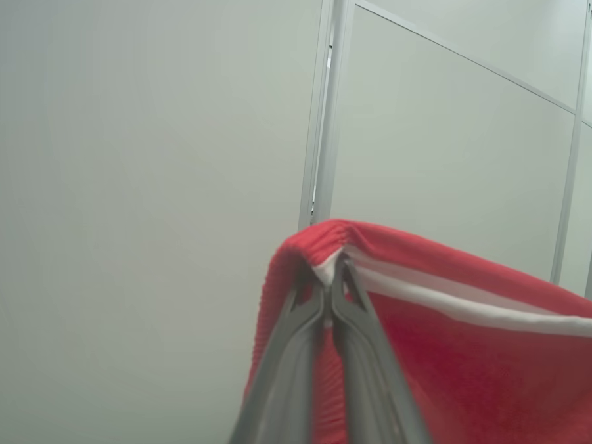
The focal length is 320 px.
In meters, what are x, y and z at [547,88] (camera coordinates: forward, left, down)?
(1.040, -0.874, -0.471)

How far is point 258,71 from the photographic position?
650 mm

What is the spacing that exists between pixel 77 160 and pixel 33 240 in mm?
137

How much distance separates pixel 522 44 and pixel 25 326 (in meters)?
1.423

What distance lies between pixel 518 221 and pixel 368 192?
0.639 m

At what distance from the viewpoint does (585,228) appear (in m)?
1.091

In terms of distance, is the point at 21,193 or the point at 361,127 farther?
the point at 361,127

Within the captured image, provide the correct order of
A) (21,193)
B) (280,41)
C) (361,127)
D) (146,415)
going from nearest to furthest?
(21,193)
(146,415)
(280,41)
(361,127)

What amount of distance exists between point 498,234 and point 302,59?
2.619 ft

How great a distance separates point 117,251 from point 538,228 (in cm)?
128.1

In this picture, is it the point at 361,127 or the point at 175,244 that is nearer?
the point at 175,244

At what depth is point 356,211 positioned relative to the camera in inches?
29.49

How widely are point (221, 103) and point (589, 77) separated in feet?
4.407

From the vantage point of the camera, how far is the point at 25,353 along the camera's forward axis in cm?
51.7

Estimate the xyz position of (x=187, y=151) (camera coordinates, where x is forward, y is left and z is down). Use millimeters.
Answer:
(608, 192, -125)

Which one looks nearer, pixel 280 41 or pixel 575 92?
pixel 280 41

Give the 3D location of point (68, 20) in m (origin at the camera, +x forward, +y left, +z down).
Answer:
(0.525, 0.343, -0.306)

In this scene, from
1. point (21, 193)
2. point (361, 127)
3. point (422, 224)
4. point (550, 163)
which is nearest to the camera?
point (21, 193)

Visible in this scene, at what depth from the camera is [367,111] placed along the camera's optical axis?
74.8cm

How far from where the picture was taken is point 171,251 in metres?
0.603

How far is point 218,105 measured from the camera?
0.624 metres

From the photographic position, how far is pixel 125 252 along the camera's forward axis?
572 mm

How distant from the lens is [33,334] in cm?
52.2
